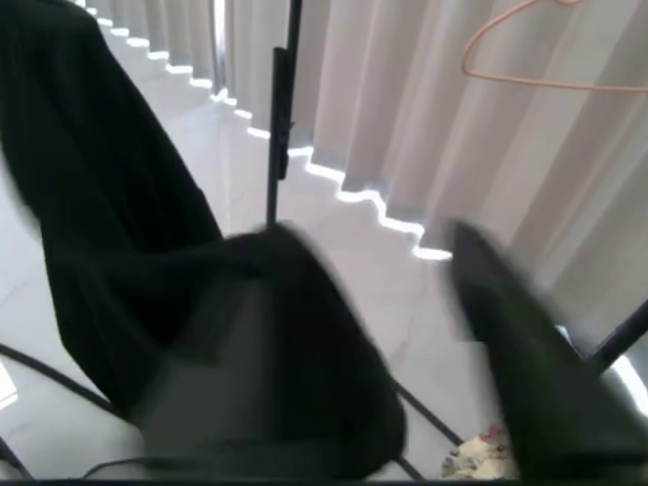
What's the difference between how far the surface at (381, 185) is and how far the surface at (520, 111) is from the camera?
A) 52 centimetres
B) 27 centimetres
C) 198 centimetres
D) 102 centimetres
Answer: A
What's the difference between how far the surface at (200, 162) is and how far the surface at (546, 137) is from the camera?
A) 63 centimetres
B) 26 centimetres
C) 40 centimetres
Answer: A
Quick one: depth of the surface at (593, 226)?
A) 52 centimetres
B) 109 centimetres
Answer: B
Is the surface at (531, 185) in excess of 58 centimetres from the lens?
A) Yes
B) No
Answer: A
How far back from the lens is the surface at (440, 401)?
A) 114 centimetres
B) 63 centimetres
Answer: A
